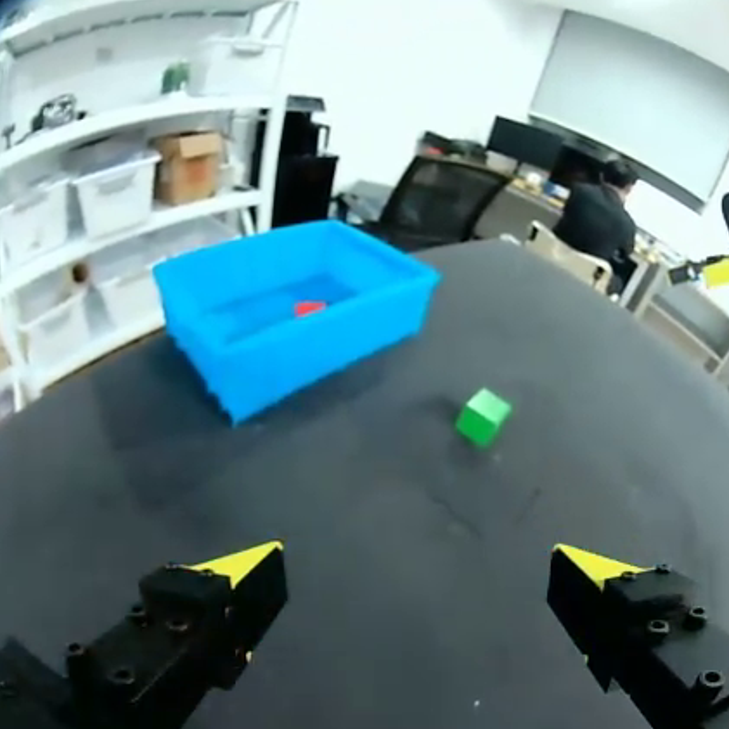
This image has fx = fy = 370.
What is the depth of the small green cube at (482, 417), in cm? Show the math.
Physical size: about 4.1 cm
Opposite edges: (469, 438), (496, 396)
Size in the image = sqrt((496 - 469)^2 + (438 - 396)^2) = 50 px
Distance = focal length * physical size / size in the image = 370 * 4.1 / 50 = 30.3 cm
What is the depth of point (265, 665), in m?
0.147
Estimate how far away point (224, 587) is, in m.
0.070
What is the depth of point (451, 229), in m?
1.300
